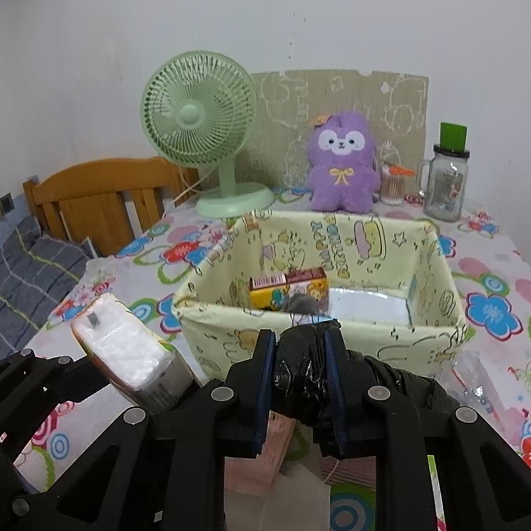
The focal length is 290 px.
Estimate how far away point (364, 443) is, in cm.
6.4
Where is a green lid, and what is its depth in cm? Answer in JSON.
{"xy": [452, 135], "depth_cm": 42.0}
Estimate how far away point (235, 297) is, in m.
0.265
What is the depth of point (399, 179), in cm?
52.7
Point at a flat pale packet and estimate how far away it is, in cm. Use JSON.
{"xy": [367, 304], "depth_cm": 30.3}
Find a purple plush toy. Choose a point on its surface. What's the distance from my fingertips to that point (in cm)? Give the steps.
Where the fingertips would meet: pixel (301, 345), depth ~ 12.9 cm
Purple plush toy: pixel (341, 163), depth ~ 50.7 cm
Ahead = object depth - fingertip depth = 50.7 - 12.9 = 37.8 cm
Right of the fingertips ~ 7.8 cm
Down from the fingertips ~ -22.7 cm
Straight-line distance = sqrt(ahead**2 + right**2 + down**2) = sqrt(37.8**2 + 7.8**2 + (-22.7)**2) = 44.8 cm
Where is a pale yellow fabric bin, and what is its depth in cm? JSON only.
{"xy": [395, 339], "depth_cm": 15.4}
